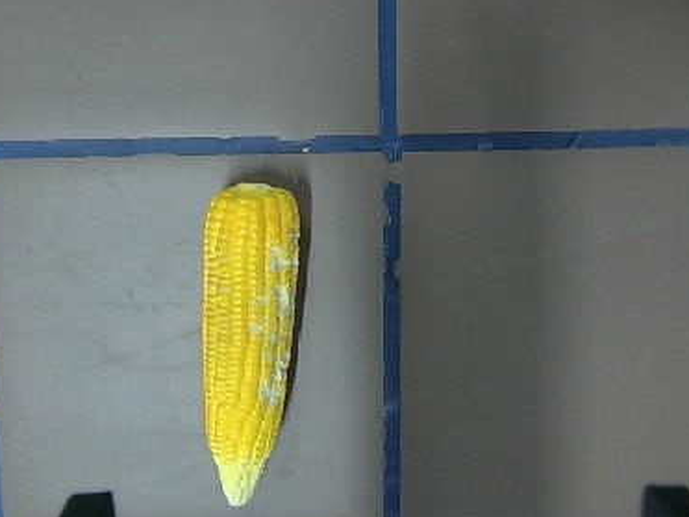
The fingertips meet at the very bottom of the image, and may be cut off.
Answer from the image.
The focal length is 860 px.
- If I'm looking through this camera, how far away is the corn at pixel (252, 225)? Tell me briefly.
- Around 446 millimetres.
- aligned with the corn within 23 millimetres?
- no
